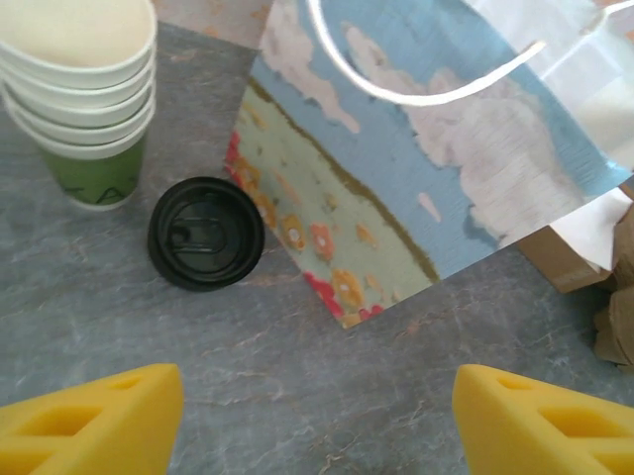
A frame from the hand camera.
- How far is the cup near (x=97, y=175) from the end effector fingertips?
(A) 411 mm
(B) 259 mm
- B
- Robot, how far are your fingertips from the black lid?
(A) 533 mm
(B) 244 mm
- B
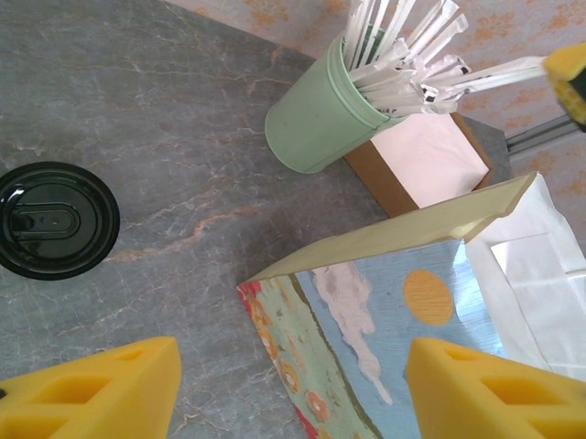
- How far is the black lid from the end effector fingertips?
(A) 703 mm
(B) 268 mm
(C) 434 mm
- B
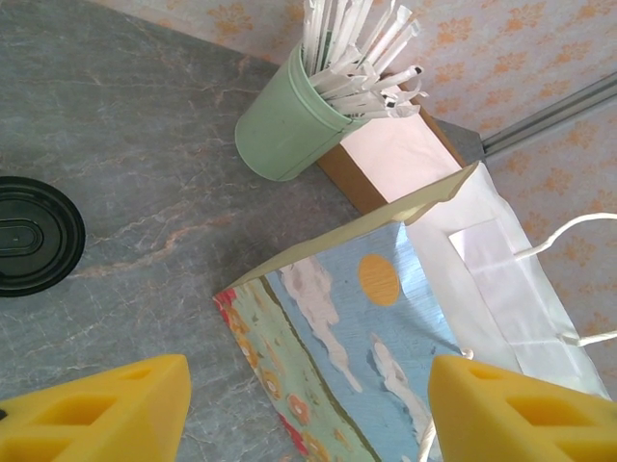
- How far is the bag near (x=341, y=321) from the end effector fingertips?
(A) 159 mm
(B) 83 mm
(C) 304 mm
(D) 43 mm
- A
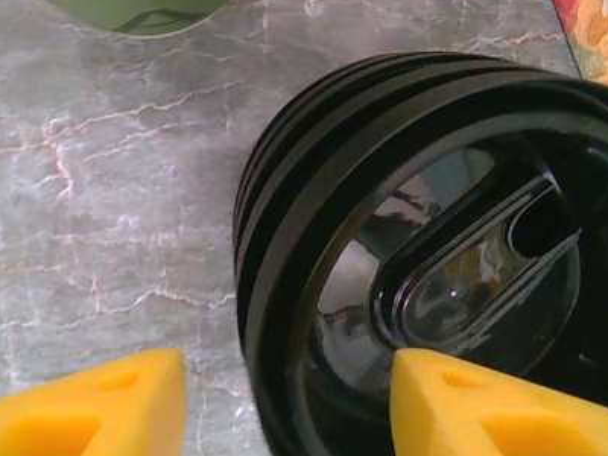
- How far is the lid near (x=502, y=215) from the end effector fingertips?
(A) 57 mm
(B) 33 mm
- A
